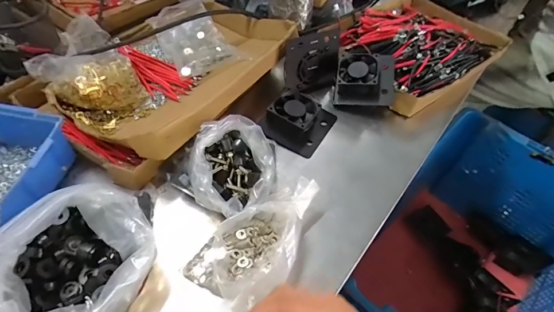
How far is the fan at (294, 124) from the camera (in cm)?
48.5
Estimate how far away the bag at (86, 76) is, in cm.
46.5
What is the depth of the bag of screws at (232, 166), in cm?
39.4
